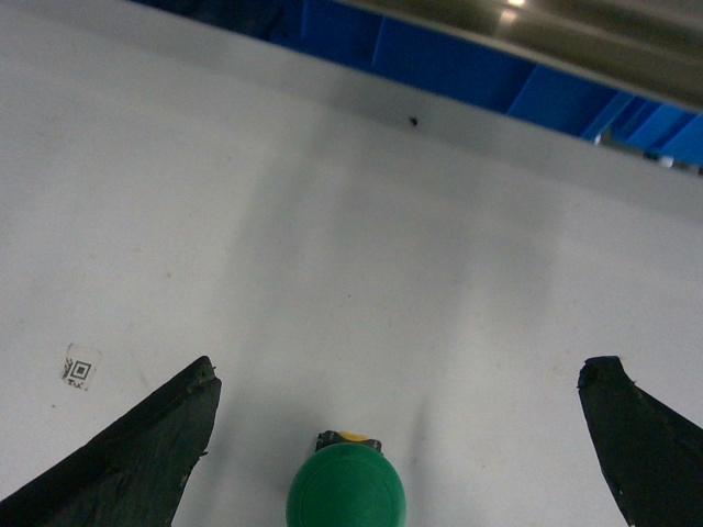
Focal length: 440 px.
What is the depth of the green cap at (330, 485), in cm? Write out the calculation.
Physical size ~ 3.5 cm
Opposite edges: (291, 485), (401, 485)
Apparent size = 401 - 291 = 110 px
Distance from the camera = focal length * physical size / apparent size = 440 * 3.5 / 110 = 14.0 cm
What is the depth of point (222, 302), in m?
0.236
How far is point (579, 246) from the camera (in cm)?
26.1
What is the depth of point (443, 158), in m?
0.274
